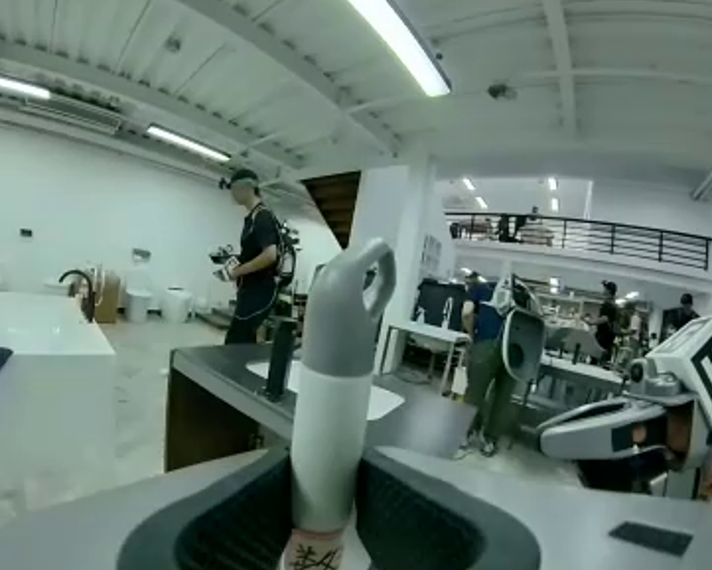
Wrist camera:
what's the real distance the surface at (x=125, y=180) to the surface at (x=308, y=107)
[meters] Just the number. 2.87
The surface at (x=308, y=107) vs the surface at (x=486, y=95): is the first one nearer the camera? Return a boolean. False
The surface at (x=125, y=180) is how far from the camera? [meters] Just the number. 3.47
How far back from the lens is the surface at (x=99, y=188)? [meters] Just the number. 3.20
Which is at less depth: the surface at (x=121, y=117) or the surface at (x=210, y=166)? surface at (x=121, y=117)
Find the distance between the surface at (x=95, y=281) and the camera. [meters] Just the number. 2.90
